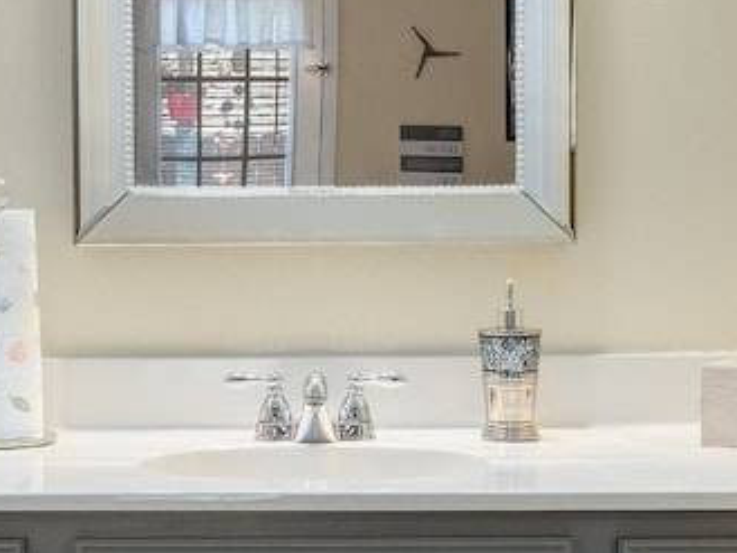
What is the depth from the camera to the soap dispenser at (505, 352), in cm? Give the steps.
Opposite edges: (510, 281), (510, 443)
Physical size across the line of sight ≈ 22.8 cm
Apparent size = 443 − 281 = 162 px
Focal length ≈ 1670 px
Distance from the camera = focal length × physical size ÷ apparent size = 1670 × 22.8 ÷ 162 = 235.0 cm
